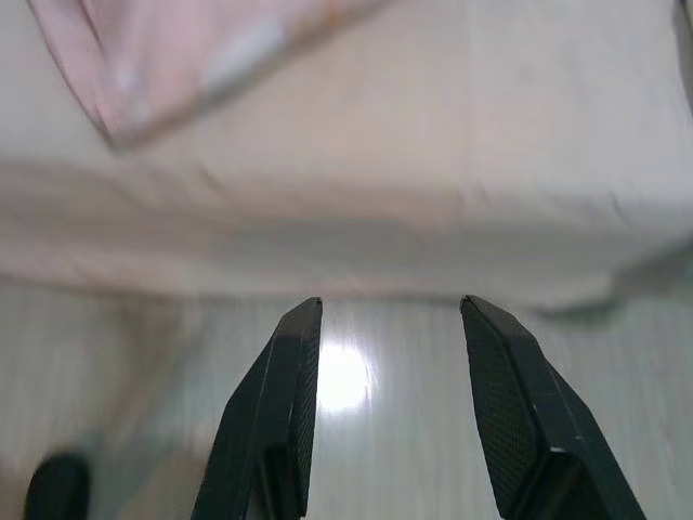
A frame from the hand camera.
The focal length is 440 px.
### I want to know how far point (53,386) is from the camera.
62.4 centimetres

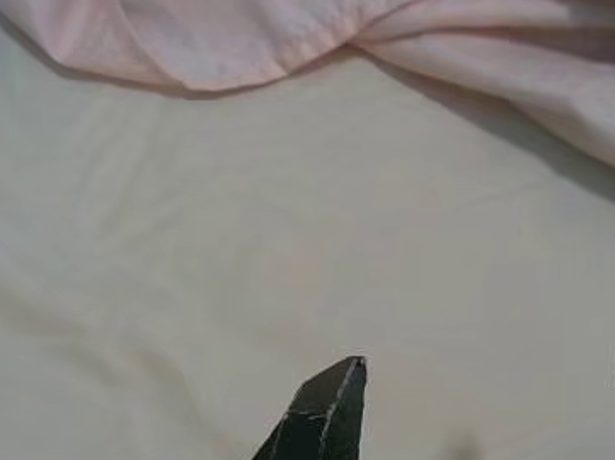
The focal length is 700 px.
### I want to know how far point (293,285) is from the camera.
21.0 centimetres

